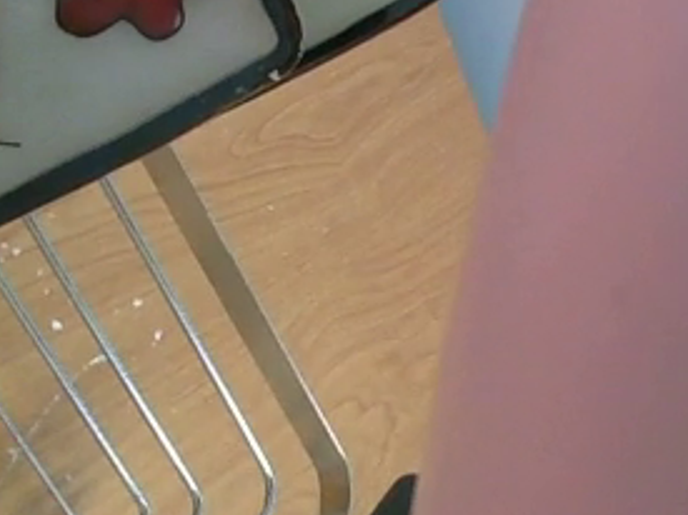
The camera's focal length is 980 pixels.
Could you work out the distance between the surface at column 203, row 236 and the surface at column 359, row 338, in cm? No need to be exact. about 26 centimetres
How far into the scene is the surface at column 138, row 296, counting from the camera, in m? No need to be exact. about 0.46 metres
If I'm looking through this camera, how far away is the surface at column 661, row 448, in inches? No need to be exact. about 2 inches
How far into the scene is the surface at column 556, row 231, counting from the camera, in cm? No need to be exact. about 7 centimetres
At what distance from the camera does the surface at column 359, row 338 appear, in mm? about 594 millimetres
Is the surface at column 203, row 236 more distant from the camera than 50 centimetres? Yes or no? no
